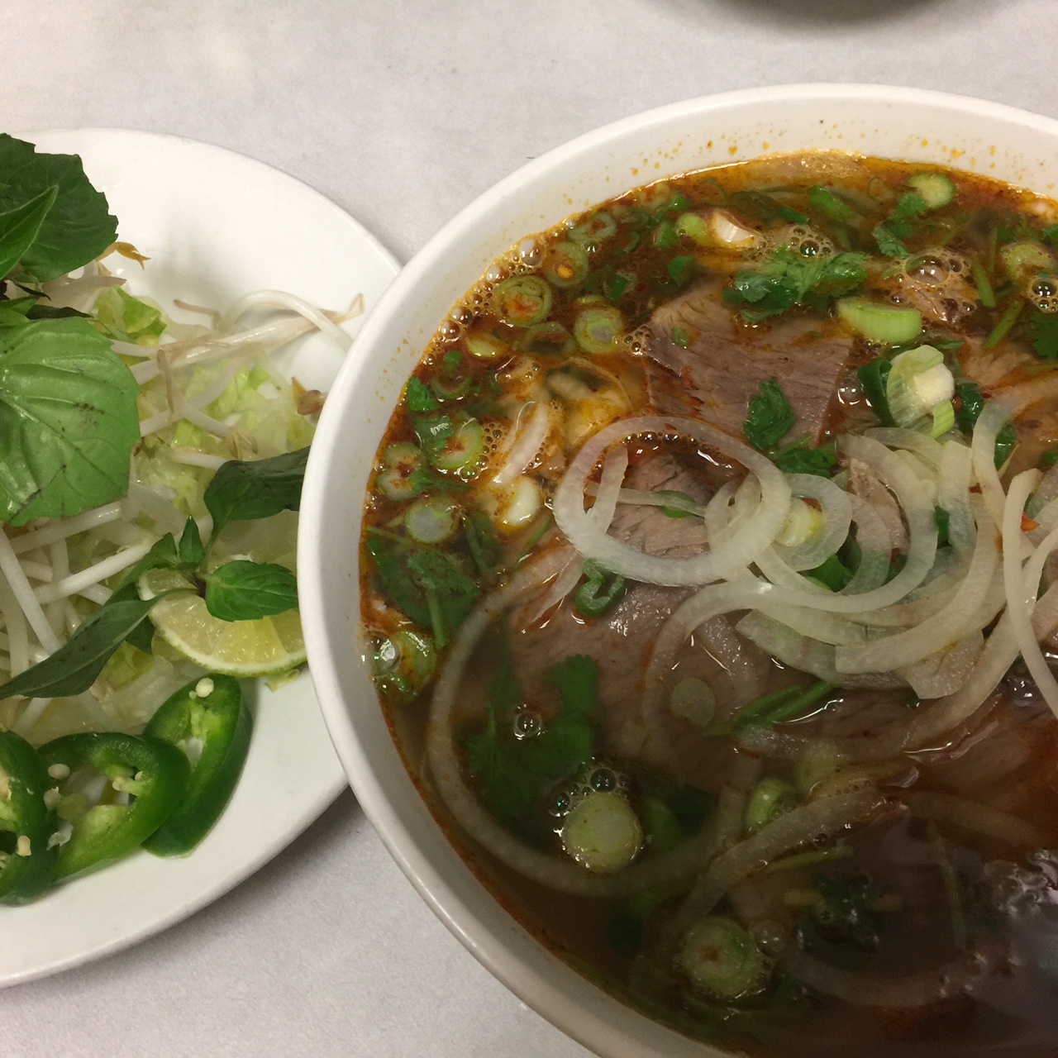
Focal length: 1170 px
Seen from the camera, the cilantro leaf at column 540, row 751 lies at a depth of 235 millimetres.
The sliced white onion at column 471, row 803 appears at a camera distance of 230 millimetres.
Seen from the camera, the lime wedge lies at a depth of 281 millimetres.
The beef slice at column 628, row 630 lies at roughly 243 millimetres from the camera.
Seen from the camera, the chopped green onion at column 722, row 959 lies at a depth of 220 millimetres.
The basil leaf at column 255, row 489 lies at roughly 270 millimetres from the camera.
In the real scene, the cilantro leaf at column 540, row 751 and the basil leaf at column 255, row 489 are separated by 92 millimetres, point to point.
The sliced white onion at column 471, row 803 lies at a distance from the lime wedge at column 222, row 635 of about 85 millimetres.
